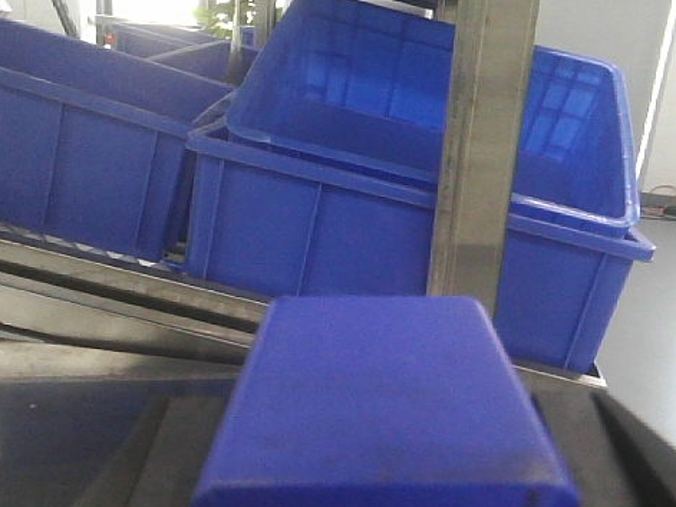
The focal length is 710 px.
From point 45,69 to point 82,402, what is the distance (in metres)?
0.530

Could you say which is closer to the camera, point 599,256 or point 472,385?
point 472,385

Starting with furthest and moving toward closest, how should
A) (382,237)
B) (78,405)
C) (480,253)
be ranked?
(382,237)
(480,253)
(78,405)

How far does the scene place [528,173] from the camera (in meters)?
0.967

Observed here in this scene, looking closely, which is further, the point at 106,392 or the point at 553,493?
the point at 106,392

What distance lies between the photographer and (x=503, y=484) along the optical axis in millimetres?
72

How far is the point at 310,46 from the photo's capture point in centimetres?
92.8

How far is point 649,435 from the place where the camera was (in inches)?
3.70

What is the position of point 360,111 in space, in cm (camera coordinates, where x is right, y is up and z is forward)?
(3.1, 19.4, 96.7)

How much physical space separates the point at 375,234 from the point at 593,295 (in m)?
0.237

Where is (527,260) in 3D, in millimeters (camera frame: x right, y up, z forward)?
(191, -7, 709)

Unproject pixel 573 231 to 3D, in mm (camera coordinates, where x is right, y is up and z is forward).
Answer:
(232, 21, 690)

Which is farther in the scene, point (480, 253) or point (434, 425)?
point (480, 253)

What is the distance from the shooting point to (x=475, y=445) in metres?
0.079

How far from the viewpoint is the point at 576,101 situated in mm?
925

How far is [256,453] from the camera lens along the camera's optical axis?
79 mm

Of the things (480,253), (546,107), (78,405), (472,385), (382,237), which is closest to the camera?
(472,385)

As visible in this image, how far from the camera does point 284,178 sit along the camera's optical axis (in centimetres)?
71.7

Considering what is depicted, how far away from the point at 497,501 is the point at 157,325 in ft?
2.127

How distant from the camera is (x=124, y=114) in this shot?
2.419ft

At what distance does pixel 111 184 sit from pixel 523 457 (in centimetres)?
73.4

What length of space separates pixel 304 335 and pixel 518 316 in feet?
2.138

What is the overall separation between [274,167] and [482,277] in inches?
9.07
